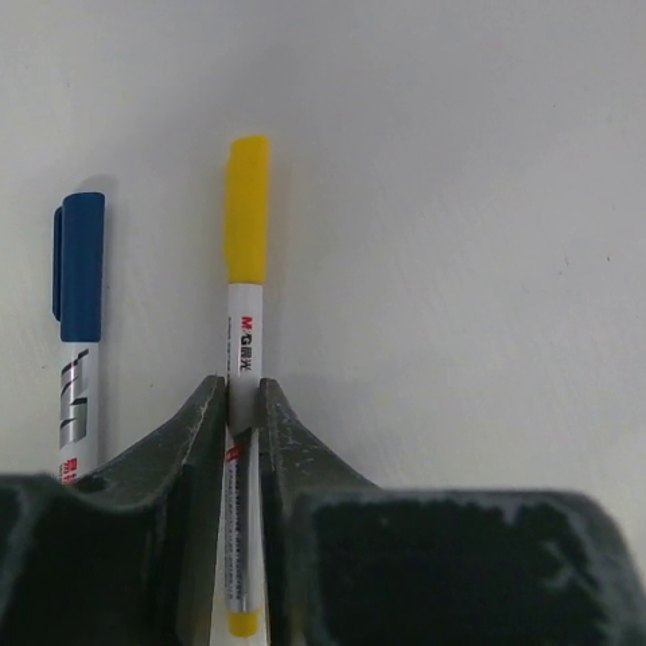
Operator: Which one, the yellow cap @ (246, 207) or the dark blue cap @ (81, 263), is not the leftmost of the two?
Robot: The yellow cap.
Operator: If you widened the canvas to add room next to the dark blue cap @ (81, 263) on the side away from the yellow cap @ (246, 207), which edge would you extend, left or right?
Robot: Left.
